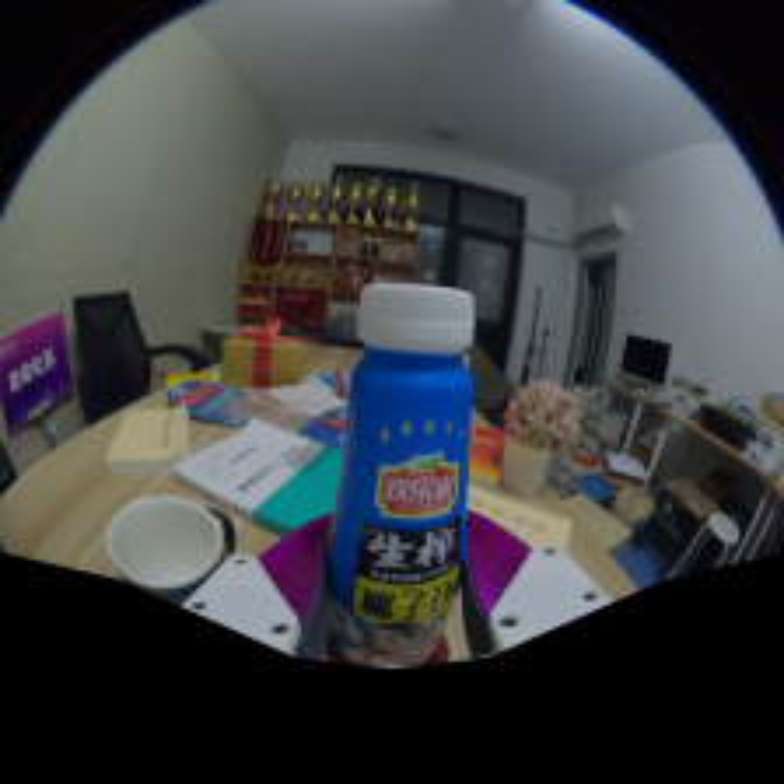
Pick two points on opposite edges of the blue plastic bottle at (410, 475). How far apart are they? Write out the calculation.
Physical span ≈ 4.1 cm
Opposite edges: (341, 468), (466, 482)
Span in pixels = sqrt((466 - 341)^2 + (482 - 468)^2) = 126 px
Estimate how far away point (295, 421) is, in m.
0.518
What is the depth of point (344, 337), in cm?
217.9
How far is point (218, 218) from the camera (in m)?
2.023
